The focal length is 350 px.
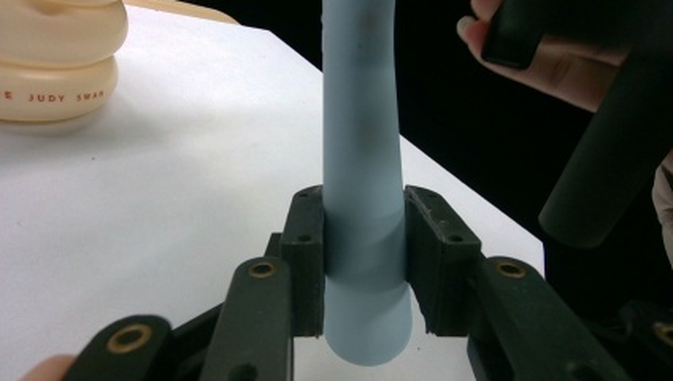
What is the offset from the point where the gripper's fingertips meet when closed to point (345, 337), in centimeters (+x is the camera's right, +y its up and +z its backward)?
(-0.7, -3.4, 1.7)

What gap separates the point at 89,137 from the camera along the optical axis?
194 mm

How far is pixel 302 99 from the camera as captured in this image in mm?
397

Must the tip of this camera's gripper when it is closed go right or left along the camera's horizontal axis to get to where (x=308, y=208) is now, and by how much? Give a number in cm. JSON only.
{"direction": "left", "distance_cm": 1.7}

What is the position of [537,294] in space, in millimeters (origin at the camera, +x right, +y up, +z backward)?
(36, -19, -62)

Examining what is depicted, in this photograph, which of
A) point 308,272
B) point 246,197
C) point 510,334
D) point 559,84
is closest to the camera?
point 510,334

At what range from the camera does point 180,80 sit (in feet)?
0.955

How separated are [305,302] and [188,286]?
4.12 inches

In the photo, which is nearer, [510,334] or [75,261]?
[510,334]

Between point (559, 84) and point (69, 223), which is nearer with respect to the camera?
point (559, 84)

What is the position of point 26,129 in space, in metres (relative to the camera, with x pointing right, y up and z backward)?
(-0.160, 0.032, -0.176)

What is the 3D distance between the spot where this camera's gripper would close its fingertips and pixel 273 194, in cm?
14.0

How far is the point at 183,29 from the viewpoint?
37.3 centimetres

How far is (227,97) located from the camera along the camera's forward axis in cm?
31.1

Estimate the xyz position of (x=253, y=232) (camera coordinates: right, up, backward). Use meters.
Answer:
(-0.050, -0.025, -0.207)

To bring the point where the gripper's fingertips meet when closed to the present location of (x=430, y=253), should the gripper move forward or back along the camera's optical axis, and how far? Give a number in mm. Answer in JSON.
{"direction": "back", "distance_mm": 33}

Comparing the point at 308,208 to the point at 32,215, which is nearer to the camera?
the point at 308,208

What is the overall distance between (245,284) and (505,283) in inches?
1.93

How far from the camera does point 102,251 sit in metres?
0.151

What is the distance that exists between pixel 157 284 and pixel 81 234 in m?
0.040

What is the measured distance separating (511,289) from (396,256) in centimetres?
3.5

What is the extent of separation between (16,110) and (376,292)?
19.2 cm

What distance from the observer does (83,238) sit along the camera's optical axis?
0.150m

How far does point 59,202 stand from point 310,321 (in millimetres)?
146

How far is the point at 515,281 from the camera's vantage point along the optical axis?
65mm

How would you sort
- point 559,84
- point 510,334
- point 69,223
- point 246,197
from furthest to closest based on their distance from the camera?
point 246,197
point 69,223
point 559,84
point 510,334

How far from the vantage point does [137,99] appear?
242 mm
